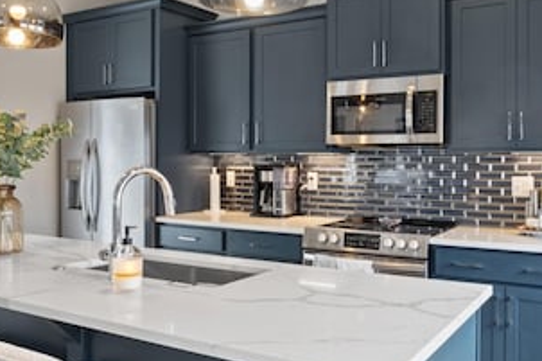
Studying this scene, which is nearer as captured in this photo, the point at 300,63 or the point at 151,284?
the point at 151,284

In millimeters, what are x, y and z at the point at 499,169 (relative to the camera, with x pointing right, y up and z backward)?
(1422, 69, -3672)

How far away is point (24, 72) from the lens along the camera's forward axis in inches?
179

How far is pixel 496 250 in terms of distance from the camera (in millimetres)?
3077

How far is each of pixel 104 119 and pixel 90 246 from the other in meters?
1.80

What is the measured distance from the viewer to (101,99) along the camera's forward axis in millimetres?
4660

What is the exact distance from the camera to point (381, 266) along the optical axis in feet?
11.0

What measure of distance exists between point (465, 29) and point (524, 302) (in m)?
1.57

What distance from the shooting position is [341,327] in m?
1.50

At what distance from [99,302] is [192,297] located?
0.28 m

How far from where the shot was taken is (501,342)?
3.10 meters

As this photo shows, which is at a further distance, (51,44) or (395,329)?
(51,44)

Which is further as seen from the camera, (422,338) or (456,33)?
(456,33)

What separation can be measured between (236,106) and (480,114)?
1780mm

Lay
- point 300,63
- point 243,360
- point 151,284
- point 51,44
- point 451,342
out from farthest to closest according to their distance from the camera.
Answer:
1. point 300,63
2. point 51,44
3. point 151,284
4. point 451,342
5. point 243,360

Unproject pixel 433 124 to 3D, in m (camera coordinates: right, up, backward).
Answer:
(0.97, 0.33, -3.51)

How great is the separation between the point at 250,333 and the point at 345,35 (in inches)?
108

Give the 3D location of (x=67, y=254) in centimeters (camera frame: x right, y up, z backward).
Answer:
(-90, -32, -264)

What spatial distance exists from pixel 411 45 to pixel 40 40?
2095 millimetres

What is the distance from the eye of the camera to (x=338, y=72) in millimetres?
3833

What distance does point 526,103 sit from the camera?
10.8ft

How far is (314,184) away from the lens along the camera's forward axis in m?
4.41

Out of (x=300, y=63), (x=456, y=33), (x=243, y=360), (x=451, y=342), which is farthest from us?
(x=300, y=63)
